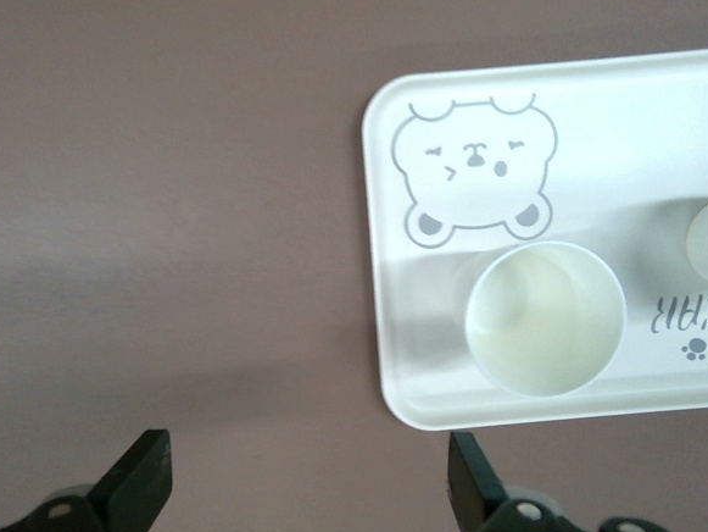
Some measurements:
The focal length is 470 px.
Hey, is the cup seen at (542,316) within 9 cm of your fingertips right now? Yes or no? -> no
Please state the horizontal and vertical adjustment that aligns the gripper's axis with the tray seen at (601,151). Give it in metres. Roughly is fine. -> right 0.17; up 0.13
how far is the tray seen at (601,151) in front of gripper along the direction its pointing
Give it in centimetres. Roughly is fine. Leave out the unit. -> 14
